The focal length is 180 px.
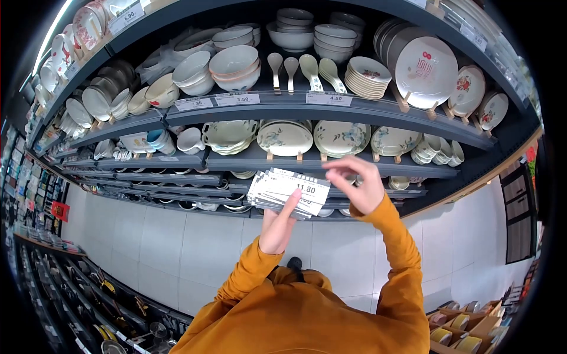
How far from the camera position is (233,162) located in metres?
0.675

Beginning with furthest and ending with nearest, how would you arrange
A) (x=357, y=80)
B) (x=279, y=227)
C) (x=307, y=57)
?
1. (x=307, y=57)
2. (x=357, y=80)
3. (x=279, y=227)

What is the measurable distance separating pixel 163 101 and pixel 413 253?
0.703 meters

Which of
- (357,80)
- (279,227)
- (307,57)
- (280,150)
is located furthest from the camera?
(280,150)

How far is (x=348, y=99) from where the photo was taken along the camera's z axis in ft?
1.105

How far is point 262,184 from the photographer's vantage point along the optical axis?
0.937ft

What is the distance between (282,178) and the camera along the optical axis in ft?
0.943

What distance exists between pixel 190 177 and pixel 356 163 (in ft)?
2.647

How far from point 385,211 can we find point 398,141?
1.554ft

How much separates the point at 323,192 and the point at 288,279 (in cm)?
39.9

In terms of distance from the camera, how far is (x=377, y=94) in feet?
1.063

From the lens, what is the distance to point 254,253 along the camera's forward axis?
0.980 feet

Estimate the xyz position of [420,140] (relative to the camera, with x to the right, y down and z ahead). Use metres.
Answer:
(0.549, -0.150, 0.500)

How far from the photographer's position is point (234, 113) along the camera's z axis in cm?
59.8

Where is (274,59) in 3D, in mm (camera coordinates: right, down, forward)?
(2, -307, 382)

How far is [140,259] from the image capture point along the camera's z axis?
155.1cm

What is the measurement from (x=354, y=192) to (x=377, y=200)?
0.140ft

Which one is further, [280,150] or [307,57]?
[280,150]

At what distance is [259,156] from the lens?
0.647 metres

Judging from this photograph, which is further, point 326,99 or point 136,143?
point 136,143

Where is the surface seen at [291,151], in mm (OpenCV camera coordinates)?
(61, -102, 617)

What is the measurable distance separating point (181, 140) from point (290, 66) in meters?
0.518
